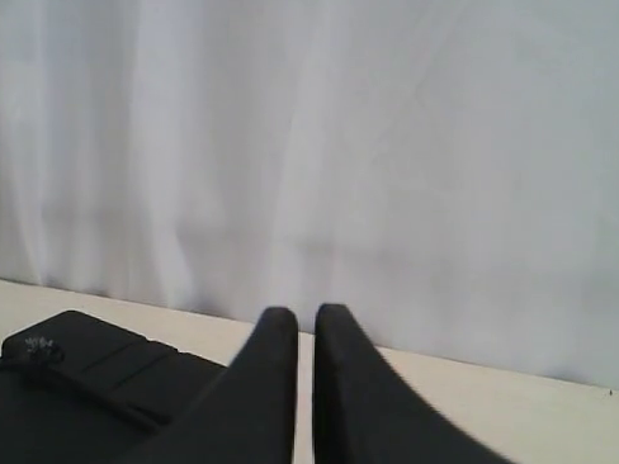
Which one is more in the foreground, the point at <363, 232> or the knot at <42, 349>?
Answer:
knot at <42, 349>
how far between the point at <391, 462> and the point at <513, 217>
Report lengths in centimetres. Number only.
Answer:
62.9
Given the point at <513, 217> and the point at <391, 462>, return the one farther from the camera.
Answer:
point at <513, 217>
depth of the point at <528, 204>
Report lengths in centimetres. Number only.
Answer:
65.2
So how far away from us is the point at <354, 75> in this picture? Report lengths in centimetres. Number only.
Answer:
65.2
